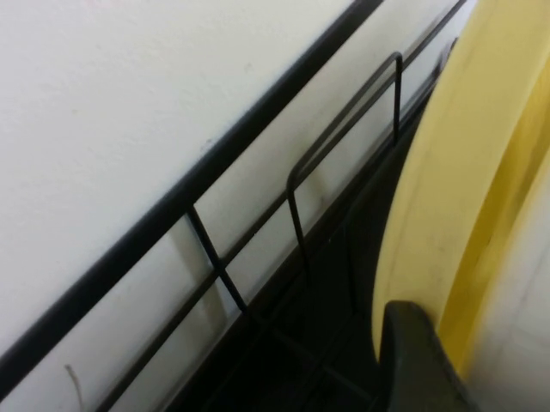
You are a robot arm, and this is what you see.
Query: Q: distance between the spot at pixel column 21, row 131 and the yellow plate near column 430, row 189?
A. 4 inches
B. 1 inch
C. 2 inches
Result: A.
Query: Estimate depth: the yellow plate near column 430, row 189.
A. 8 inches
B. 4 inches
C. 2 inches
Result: B.
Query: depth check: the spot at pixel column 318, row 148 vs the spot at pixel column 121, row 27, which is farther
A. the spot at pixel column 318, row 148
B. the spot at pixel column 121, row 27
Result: A.
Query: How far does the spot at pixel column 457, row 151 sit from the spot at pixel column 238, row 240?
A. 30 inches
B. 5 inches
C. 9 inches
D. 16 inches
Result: B.
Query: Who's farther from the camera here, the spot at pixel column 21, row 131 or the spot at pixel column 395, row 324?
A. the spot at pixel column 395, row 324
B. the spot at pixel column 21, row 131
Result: B.
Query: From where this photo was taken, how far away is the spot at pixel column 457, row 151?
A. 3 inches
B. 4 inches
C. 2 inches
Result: B.
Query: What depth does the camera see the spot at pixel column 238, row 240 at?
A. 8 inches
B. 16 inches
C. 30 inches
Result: A.
